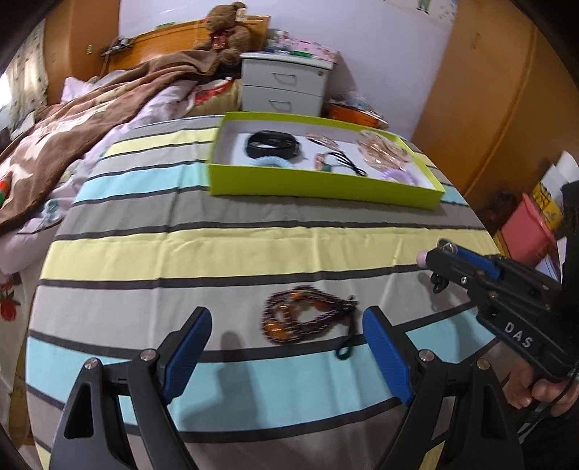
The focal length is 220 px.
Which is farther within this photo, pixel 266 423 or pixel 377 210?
pixel 377 210

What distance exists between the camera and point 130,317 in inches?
4.75

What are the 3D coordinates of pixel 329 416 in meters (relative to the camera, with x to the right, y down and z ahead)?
(0.026, 0.101, 0.104)

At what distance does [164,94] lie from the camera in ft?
1.69

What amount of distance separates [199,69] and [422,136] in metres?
1.26

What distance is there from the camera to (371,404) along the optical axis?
0.361ft

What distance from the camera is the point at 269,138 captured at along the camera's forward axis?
25.8 centimetres

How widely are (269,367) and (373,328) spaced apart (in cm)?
6.6

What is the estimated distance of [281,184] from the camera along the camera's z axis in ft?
0.65

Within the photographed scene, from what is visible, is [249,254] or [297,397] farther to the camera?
[249,254]

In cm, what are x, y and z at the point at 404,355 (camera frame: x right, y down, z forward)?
(4.7, 4.2, 7.2)

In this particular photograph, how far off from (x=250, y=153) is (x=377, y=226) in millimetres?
160

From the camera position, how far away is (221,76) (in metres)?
0.82

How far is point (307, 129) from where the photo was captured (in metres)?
0.29

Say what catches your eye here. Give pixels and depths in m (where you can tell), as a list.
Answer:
- lime green tray [325, 188]: 0.206 m
- dark red bead bracelet [308, 319]

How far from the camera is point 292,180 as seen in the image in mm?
195

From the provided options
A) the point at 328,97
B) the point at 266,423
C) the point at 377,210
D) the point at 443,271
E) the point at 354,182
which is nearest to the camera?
the point at 266,423

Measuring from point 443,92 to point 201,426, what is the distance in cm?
143.0
